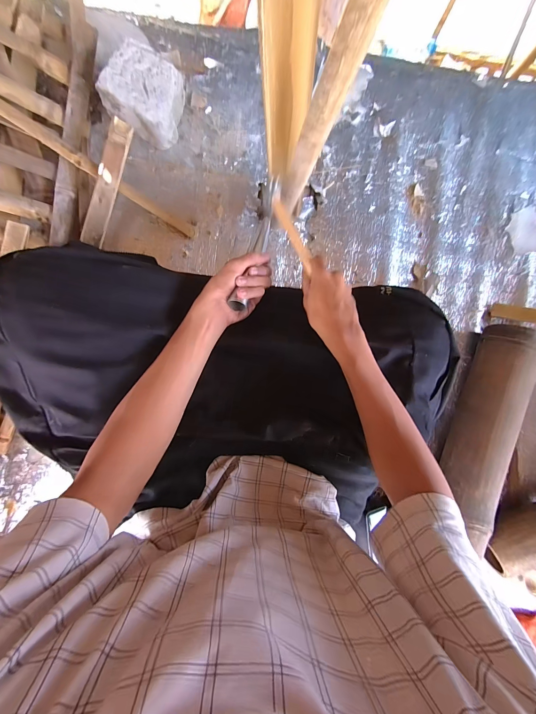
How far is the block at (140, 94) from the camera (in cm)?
54.8
